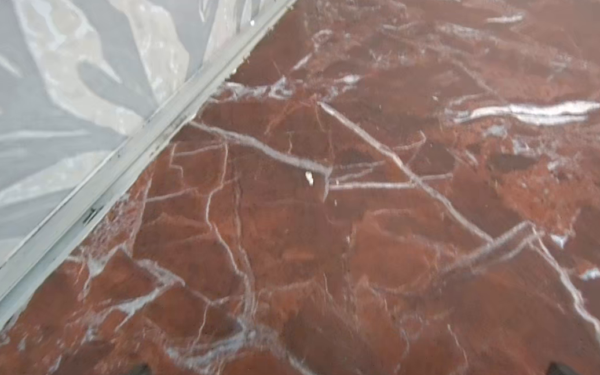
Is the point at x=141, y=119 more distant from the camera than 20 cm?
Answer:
yep
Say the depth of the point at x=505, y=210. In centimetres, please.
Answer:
20.2 cm
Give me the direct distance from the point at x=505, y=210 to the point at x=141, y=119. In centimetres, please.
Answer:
29.4 cm
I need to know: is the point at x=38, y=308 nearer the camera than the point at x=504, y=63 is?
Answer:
yep
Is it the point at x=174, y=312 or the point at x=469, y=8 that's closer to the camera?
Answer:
the point at x=174, y=312
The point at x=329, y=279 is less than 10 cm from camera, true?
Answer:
nope
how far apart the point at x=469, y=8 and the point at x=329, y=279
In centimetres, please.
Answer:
26.5 cm
